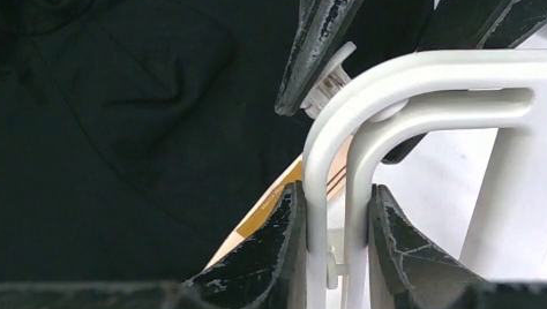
Prompt: Report the depth value at the spot at [94, 255]. Give it in centimeters. Answer in JSON.
Response: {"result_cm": 29.3}

Prompt: So how far away from us is the spot at [12, 83] in this picture (centimeters)? Answer in JSON.
Response: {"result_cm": 28.0}

Prompt: Find the depth of the spot at [39, 150]. Give it in centimeters. Answer in JSON.
Response: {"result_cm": 28.6}

Prompt: Tell me how far into the scene the spot at [244, 16] sits, measured from the camera. Give it in centimeters. Answer in JSON.
Response: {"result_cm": 29.3}

Prompt: How far is the spot at [180, 203] from where the picture was taken (centimeters)? Answer in JSON.
Response: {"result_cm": 29.7}

Prompt: Could you estimate how far the spot at [114, 216] is from the camera (centimeters)? Answer in JSON.
Response: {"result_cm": 29.3}

Prompt: Has the spot at [87, 113] got more than 18 cm of space between it and the camera? Answer in JSON.
Response: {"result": true}

